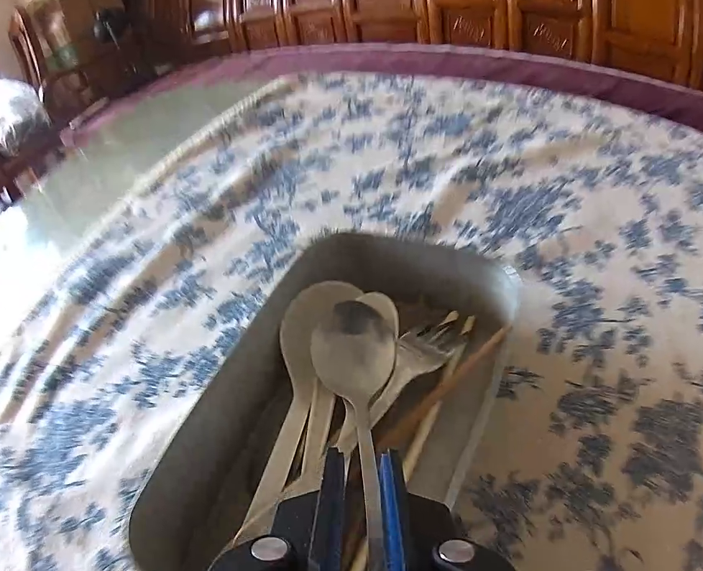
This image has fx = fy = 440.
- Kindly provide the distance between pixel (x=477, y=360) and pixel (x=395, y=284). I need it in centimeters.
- They're about 6.8 centimeters apart.
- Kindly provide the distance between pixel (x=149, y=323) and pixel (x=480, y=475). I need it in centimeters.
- They're about 25.9 centimeters apart.
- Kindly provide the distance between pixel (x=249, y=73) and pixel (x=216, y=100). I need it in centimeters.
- They're about 59.0 centimeters apart.
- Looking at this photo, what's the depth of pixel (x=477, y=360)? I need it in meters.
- It's roughly 0.230 meters from the lens.
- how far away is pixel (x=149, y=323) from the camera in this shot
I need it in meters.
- Around 0.315 meters.
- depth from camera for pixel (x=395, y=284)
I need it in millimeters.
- It's about 266 millimeters away.
